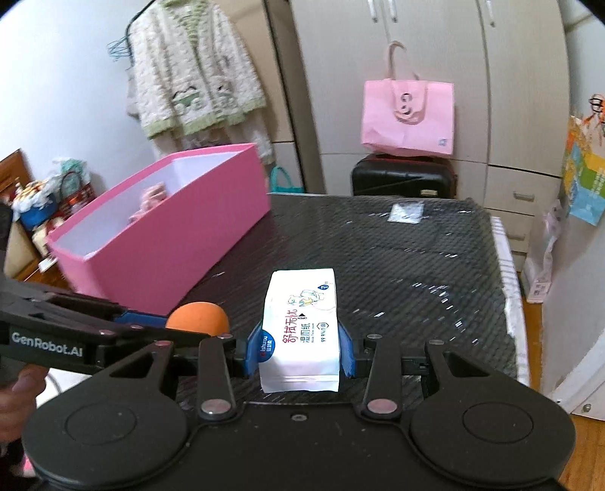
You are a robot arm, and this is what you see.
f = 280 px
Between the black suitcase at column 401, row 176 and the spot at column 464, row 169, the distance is 31.8cm.
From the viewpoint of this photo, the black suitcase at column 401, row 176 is 83.1cm away.
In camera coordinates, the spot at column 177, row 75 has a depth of 83.3cm.
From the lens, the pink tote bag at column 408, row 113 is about 77.9cm away.
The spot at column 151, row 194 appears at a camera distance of 30.8cm.
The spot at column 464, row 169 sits 89.7cm from the camera.
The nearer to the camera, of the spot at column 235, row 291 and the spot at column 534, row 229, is the spot at column 235, row 291.
